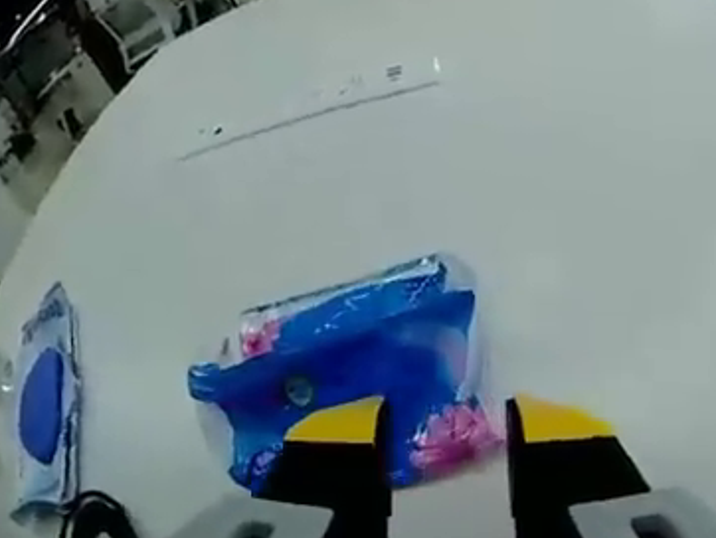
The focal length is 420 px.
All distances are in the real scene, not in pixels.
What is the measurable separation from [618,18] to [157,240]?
54.8 cm

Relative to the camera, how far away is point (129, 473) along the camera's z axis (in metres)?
0.256

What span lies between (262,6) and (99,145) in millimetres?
476

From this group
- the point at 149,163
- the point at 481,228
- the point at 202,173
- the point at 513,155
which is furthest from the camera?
the point at 149,163

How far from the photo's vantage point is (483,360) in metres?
0.208

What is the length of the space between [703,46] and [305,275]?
42.7 centimetres

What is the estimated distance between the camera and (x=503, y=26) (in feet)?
1.283

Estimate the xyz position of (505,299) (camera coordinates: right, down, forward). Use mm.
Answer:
(81, 18, 222)

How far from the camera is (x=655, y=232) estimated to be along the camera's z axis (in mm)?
201

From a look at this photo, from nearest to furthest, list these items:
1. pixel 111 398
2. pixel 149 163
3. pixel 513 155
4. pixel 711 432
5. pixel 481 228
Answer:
pixel 711 432 → pixel 481 228 → pixel 513 155 → pixel 111 398 → pixel 149 163

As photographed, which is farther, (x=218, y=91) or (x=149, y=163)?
(x=218, y=91)

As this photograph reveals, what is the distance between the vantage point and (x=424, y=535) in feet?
0.562

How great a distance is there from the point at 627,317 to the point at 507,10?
0.411 metres

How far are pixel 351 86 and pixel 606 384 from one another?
377 mm

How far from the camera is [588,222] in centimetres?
22.4

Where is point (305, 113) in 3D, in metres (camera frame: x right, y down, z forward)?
(-0.060, -0.161, 0.420)

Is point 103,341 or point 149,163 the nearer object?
point 103,341

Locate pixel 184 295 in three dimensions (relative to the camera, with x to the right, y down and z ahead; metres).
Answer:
(-0.146, 0.025, 0.332)

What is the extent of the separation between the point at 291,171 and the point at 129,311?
0.671 ft

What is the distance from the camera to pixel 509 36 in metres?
0.373

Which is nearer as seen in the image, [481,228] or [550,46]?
[481,228]

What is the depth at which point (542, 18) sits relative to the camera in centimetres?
37.4

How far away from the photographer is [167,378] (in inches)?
11.45
